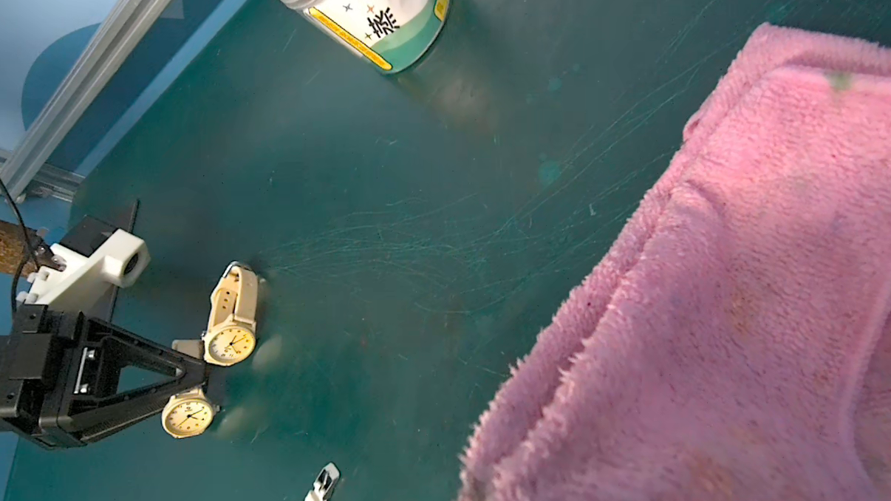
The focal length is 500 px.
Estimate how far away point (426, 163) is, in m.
0.305
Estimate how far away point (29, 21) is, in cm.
60.3
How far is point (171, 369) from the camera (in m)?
0.349
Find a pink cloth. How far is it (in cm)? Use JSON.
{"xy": [844, 363], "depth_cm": 13.6}
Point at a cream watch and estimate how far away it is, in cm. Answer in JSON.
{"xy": [228, 338], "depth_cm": 35.3}
